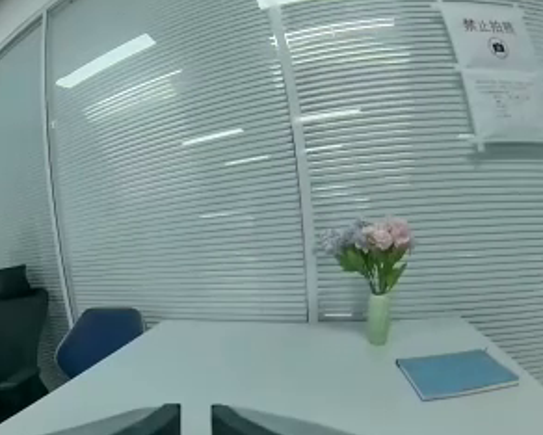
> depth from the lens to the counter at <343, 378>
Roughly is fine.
0.51 m.
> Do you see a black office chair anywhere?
Yep.
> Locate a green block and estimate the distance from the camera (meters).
Not found.
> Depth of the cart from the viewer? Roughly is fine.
Cart not found.
